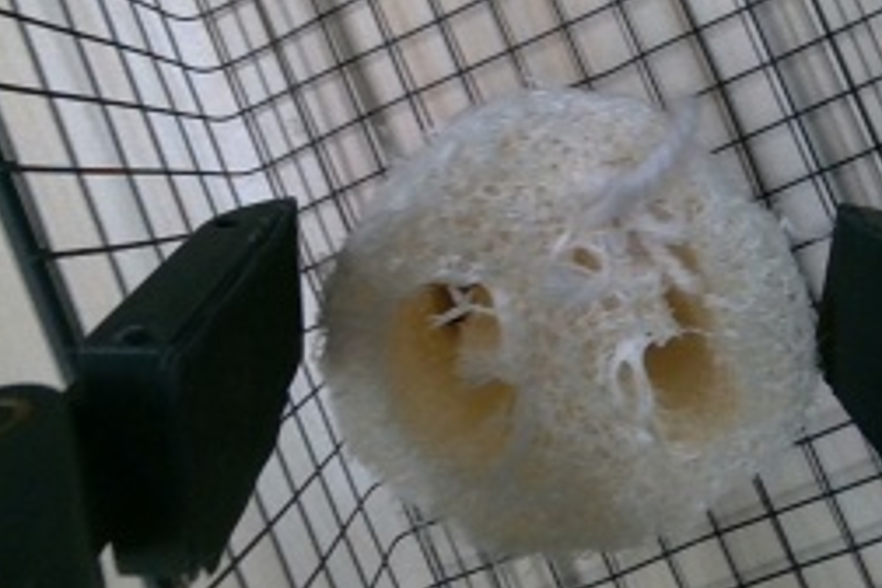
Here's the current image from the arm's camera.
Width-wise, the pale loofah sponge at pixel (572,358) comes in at 4.9 cm.
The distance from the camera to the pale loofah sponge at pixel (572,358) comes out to 7.8 cm.
